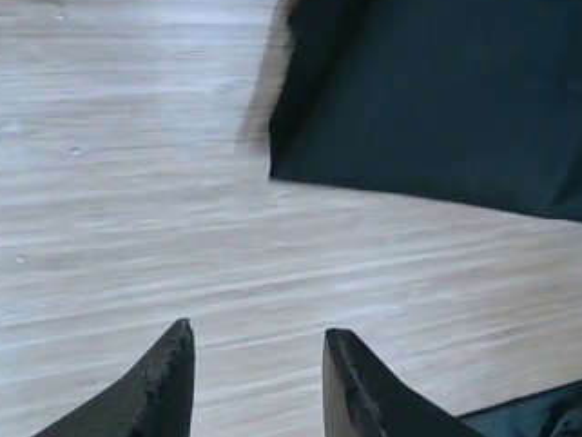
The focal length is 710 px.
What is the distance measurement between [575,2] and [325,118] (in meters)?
0.114

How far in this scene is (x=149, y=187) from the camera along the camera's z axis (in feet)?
0.800

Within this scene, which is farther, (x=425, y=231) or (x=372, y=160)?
(x=425, y=231)

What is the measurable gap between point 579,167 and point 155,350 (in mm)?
266

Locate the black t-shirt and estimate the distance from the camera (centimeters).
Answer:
[550,13], 27.9 centimeters

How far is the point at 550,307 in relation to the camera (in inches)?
16.02

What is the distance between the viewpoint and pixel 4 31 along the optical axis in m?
0.196

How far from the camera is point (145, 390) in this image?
10.3 centimetres

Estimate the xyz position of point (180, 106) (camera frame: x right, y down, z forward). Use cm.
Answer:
(-3.6, -3.6, 23.3)

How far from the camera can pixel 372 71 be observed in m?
0.254

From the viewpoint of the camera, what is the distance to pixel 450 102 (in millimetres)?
280

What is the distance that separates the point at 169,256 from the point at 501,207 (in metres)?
0.159

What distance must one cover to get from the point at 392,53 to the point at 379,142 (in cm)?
3.5

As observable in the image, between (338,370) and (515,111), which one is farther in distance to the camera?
(515,111)

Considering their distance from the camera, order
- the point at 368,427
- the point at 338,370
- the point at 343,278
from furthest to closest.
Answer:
the point at 343,278 > the point at 338,370 > the point at 368,427

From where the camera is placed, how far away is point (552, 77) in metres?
0.300

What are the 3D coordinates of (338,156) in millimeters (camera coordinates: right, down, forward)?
(18, -23, 270)

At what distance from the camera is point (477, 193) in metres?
0.317
